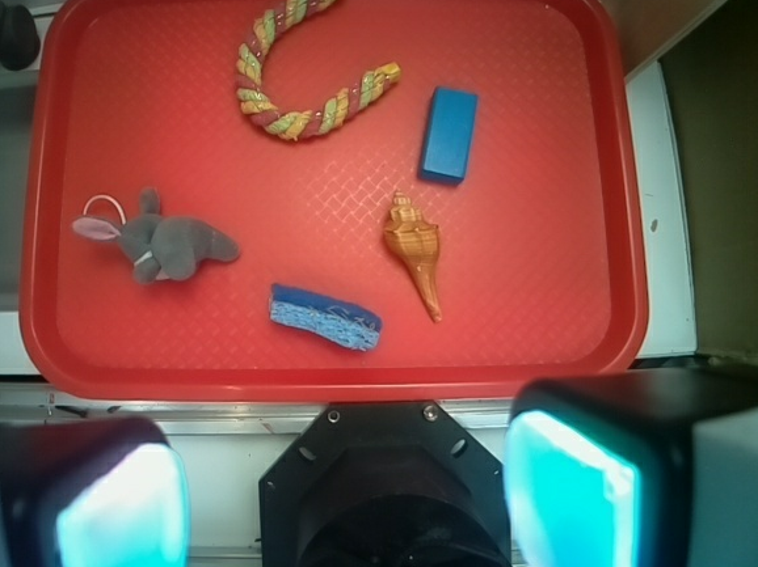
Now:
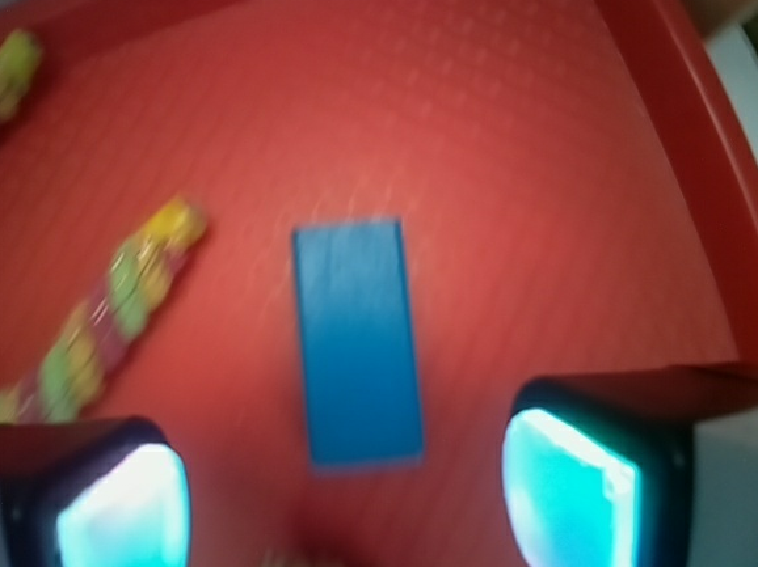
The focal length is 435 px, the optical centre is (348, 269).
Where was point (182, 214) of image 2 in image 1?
[396, 68]
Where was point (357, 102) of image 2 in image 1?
[470, 54]
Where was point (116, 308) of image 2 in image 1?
[361, 92]
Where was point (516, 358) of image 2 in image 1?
[505, 170]
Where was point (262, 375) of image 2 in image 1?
[402, 144]
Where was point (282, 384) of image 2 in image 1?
[409, 150]
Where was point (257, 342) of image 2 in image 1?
[404, 131]
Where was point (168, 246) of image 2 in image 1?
[387, 78]
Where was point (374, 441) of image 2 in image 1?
[445, 170]
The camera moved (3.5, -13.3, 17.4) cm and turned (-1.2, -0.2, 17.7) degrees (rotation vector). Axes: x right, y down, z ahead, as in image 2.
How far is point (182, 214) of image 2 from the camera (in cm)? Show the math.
Match in image 1: (396, 68)
Lens distortion: small
Without the rotation = (396, 68) rotated by (1.2, 0.2, -17.7) degrees = (333, 52)
Shift in y = 52 - 214 = -162 px
Pixels from centre = 52 - 269 = -217 px
Depth = (focal length * move down - pixels from centre * move ahead) / shift = (435 * (-13.3) - (-217) * 17.4) / (-162) = (-5785.5 - (-3775.8)) / (-162) = -2009.7 / (-162) = 12.4 cm
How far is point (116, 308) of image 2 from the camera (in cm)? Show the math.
Match in image 1: (361, 92)
Lens distortion: small
Without the rotation = (361, 92) rotated by (1.2, 0.2, -17.7) degrees = (306, 86)
Shift in y = 86 - 308 = -222 px
Pixels from centre = 86 - 269 = -183 px
Depth = (focal length * move down - pixels from centre * move ahead) / shift = (435 * (-13.3) - (-183) * 17.4) / (-222) = (-5785.5 - (-3184.2)) / (-222) = -2601.3 / (-222) = 11.7 cm
